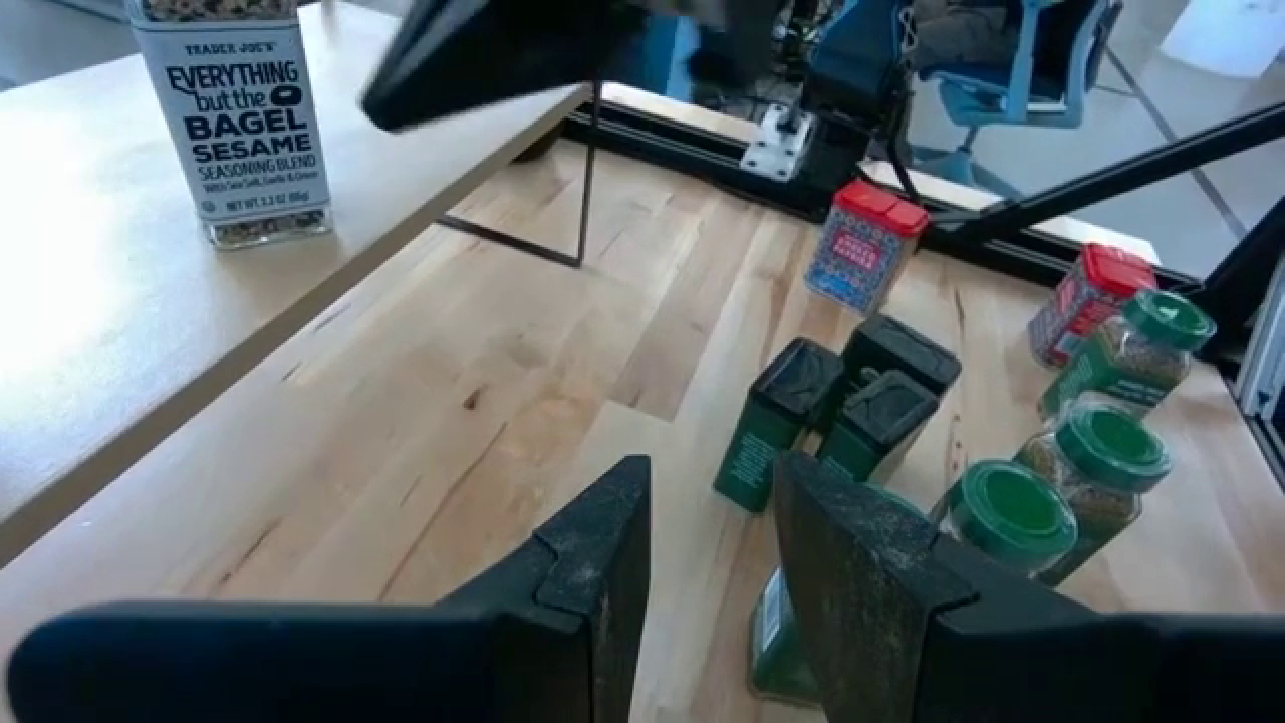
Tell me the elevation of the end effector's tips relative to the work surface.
I'd estimate 20.7 cm.
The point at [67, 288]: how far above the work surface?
Its height is 14.6 cm.
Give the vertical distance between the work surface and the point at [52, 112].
Its height is 14.6 cm.
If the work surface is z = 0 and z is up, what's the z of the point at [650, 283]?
It's 0.0 cm up.
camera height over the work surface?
The camera is at 29.2 cm.
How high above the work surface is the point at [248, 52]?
Its height is 21.5 cm.
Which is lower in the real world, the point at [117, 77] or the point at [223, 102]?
It's the point at [117, 77].
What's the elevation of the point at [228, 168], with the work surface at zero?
It's 18.0 cm up.
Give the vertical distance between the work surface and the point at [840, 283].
Its height is 1.6 cm.
